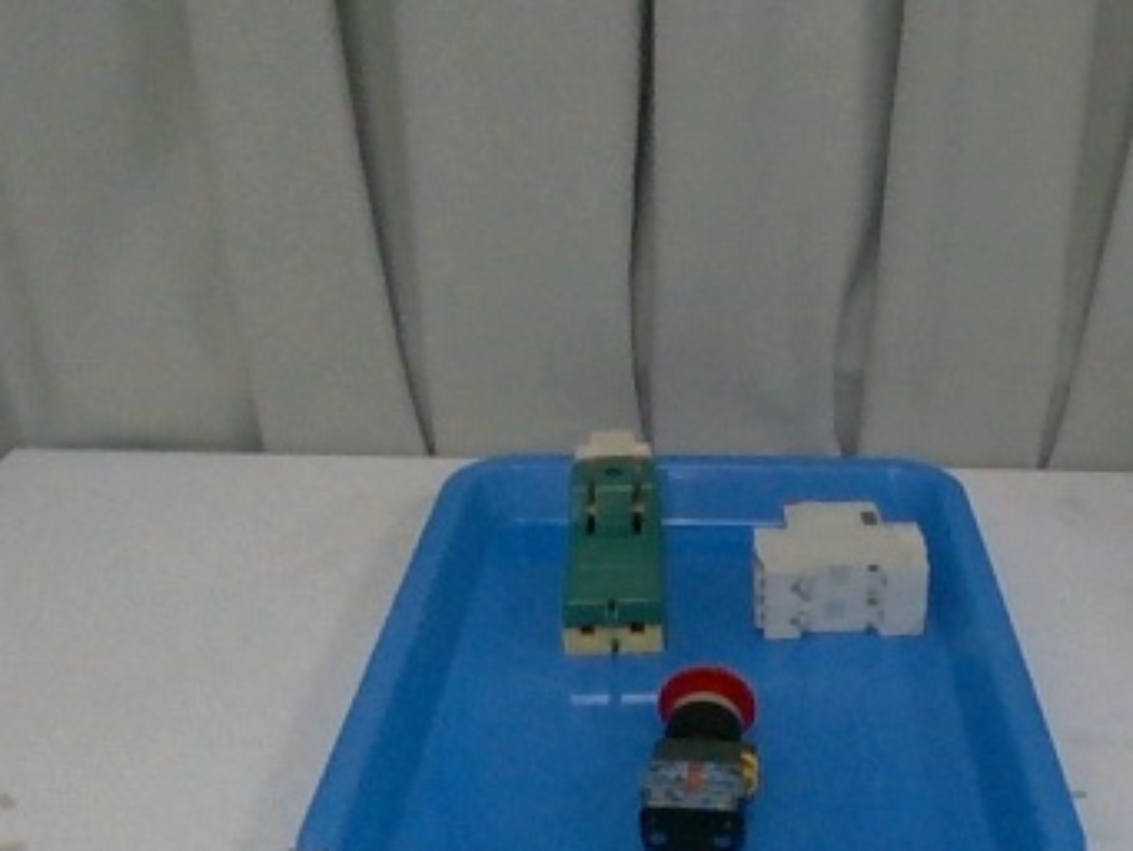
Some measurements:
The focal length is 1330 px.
Operator: If the robot grabbed at the view's centre and missed the white terminal block at (842, 566), on which side of the white terminal block at (842, 566) did that attempt land, right or left?
Robot: left
Operator: Dragging the white terminal block at (842, 566) to the left in the image: away from the centre or toward the centre?
Robot: toward the centre
